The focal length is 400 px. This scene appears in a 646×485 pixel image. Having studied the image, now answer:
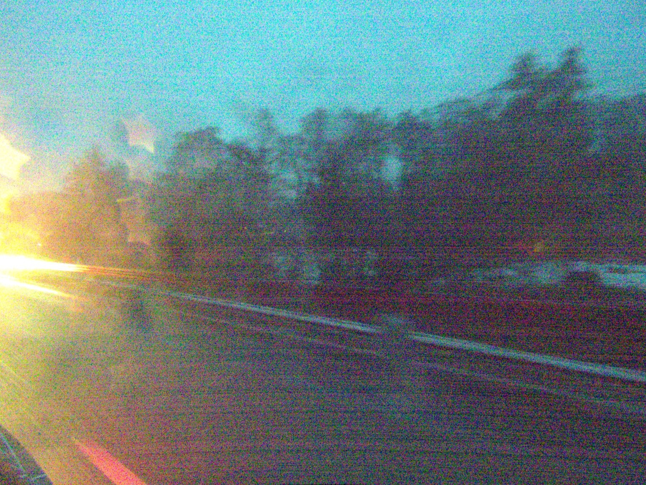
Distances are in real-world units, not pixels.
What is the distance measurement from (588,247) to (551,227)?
542 centimetres

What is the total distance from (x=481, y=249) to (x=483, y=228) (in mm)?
4805

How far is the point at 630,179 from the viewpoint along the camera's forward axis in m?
35.1

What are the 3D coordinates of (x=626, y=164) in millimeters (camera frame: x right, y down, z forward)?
(26664, -6669, 35254)

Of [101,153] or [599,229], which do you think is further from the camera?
[101,153]

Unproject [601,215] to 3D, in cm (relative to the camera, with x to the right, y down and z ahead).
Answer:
(2354, -221, 3389)

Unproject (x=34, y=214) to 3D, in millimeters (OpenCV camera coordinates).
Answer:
(-21254, -2020, 29798)

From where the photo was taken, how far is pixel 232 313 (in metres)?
21.8

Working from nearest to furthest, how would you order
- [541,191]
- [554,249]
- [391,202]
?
[541,191]
[554,249]
[391,202]

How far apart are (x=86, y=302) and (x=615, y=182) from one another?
4093 cm

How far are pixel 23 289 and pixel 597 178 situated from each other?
141 feet

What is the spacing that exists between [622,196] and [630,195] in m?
0.55

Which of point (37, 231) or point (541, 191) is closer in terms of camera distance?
point (37, 231)

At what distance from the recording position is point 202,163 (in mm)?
54639

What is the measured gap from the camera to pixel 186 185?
54919 mm

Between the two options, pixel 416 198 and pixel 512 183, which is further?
pixel 416 198

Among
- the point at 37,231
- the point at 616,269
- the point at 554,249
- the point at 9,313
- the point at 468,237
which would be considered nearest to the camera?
the point at 9,313

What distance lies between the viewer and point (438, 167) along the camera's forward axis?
4205 cm

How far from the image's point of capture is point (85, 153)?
69.3 m

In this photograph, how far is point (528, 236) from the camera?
4259 cm

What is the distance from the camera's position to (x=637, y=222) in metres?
77.3

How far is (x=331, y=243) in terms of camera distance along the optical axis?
144 feet

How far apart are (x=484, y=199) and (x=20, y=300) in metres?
39.0
